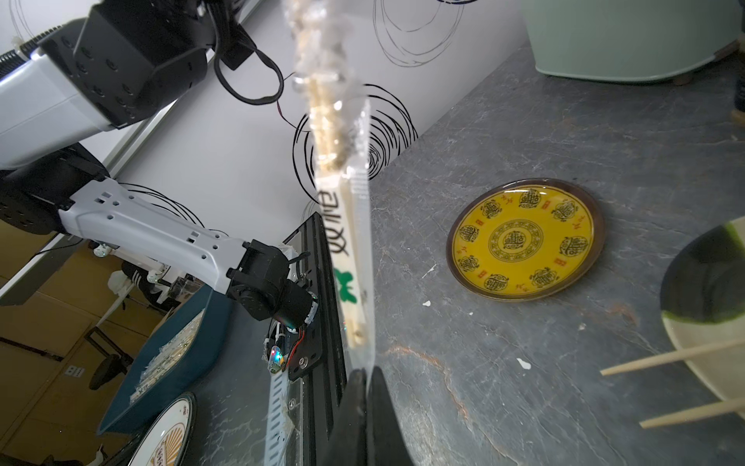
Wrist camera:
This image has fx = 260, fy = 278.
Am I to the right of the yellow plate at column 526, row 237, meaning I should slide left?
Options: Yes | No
No
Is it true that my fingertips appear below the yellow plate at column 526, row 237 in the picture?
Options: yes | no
yes
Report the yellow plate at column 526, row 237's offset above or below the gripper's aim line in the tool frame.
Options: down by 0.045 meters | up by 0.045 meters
down by 0.045 meters
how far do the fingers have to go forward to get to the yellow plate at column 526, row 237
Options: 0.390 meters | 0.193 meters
0.193 meters
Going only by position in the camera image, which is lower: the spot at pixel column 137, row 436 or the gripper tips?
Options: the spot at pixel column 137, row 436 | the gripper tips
the spot at pixel column 137, row 436
